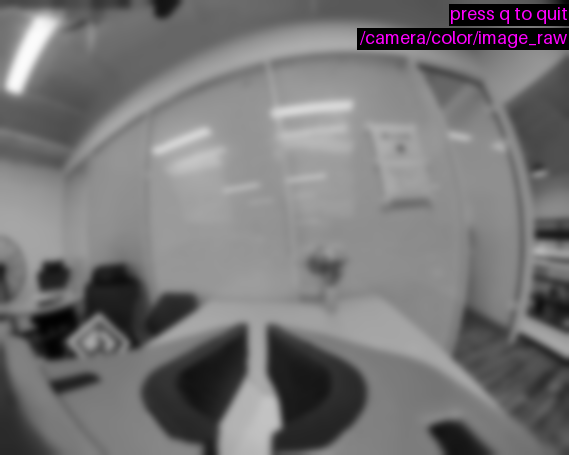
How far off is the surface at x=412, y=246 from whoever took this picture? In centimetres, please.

Maybe 85.4 cm.

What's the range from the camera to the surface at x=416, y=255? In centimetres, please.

The camera is 84.8 cm from the surface at x=416, y=255.

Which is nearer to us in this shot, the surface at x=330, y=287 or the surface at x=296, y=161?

The surface at x=330, y=287 is the nearer one.

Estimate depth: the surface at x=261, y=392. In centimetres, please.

29.2 cm, roughly.

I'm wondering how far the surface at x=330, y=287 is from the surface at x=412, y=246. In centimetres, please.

Roughly 55.3 cm in a straight line.

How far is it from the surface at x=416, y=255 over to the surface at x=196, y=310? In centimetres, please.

Looks like 127.9 cm.

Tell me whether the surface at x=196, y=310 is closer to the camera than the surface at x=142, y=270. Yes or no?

Yes.

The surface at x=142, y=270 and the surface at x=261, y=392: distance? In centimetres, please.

About 128.4 cm apart.

